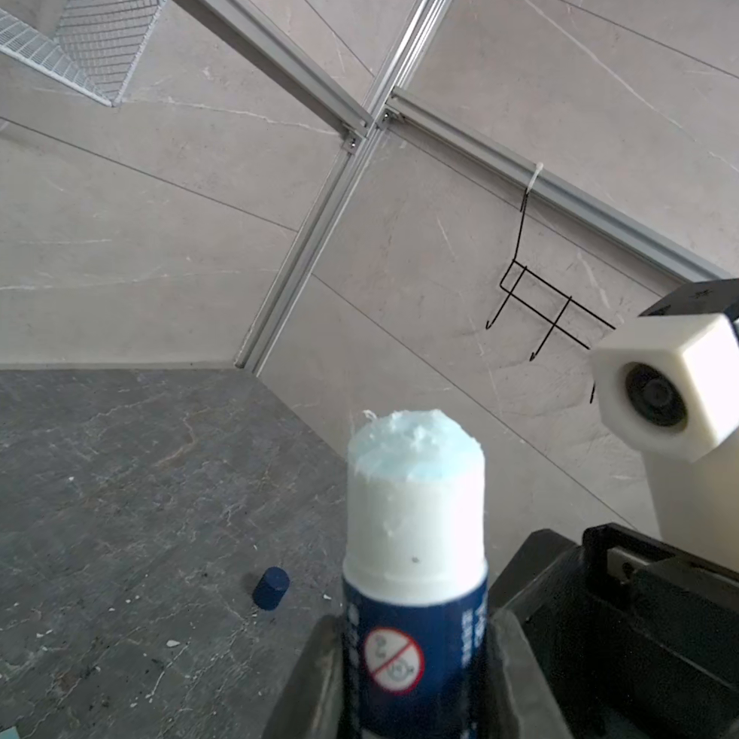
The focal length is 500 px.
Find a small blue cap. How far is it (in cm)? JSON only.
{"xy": [275, 582], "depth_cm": 45.4}
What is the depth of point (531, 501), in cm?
71.7
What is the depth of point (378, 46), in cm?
74.7
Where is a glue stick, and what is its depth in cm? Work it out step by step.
Pixel: (415, 566)
Edges: (346, 624), (485, 624)
Span in pixels = 485 − 346 = 139 px
True span ≈ 2.2 cm
Depth = focal length × true span ÷ span in pixels = 500 × 2.2 ÷ 139 = 7.9 cm
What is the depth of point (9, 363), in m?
0.55
